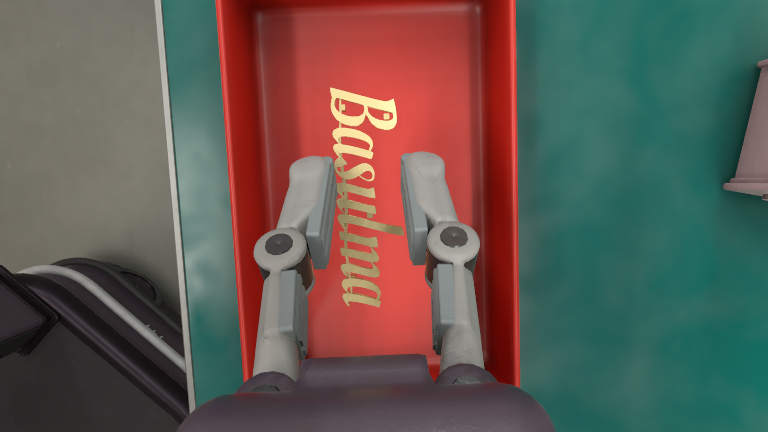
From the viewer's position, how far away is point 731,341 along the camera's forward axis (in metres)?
0.209

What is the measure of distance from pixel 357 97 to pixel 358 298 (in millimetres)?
67

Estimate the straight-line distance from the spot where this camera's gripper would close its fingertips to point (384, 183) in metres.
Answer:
0.079

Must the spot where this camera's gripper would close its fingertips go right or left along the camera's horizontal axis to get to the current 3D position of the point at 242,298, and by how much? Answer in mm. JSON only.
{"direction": "left", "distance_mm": 55}

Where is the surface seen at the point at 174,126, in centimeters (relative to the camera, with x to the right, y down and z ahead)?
(-10.7, -4.5, 19.8)

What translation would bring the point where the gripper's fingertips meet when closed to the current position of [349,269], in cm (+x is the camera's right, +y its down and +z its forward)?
(-0.7, 2.4, 1.2)

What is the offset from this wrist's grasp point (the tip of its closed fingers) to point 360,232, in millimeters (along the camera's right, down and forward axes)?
(-7, 15, 80)

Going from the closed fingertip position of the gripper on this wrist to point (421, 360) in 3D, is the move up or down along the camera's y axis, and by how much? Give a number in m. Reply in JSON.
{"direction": "down", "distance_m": 0.030}

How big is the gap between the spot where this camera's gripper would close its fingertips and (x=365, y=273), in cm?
2.8

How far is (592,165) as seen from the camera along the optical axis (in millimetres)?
201

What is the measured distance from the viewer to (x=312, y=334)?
0.204 meters

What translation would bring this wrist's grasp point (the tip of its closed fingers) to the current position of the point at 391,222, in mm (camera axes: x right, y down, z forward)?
(9, 10, 80)

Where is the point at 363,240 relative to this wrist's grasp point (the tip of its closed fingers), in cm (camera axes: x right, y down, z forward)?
(-0.2, 1.4, 1.1)

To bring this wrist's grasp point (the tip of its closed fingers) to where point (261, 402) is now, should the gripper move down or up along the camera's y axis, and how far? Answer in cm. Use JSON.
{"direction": "down", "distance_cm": 3.4}

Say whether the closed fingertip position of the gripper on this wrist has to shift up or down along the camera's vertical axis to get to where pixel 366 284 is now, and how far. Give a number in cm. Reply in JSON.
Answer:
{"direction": "down", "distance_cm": 2.9}

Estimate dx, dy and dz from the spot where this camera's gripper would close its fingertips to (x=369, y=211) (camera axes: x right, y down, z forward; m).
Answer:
(0.000, 0.005, 0.010)

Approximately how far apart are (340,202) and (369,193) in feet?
0.033

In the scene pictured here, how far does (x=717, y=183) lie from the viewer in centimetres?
20.2

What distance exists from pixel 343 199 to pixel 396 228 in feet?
0.066

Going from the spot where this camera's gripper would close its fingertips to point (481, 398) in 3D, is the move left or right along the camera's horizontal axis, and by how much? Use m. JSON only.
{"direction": "right", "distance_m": 0.019}
